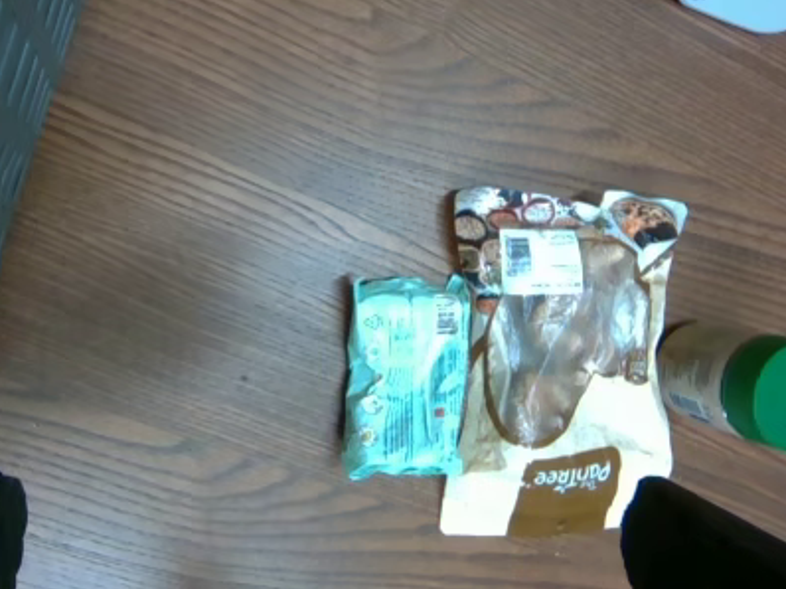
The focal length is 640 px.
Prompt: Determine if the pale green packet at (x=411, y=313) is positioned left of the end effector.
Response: no

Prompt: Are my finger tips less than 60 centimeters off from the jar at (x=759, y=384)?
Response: yes

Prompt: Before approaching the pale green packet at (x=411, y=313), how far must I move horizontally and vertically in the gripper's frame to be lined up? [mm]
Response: 54 to the right; 116 down

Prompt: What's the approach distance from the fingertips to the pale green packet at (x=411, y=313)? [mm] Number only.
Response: 262

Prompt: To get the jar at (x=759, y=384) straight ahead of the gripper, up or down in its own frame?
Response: down

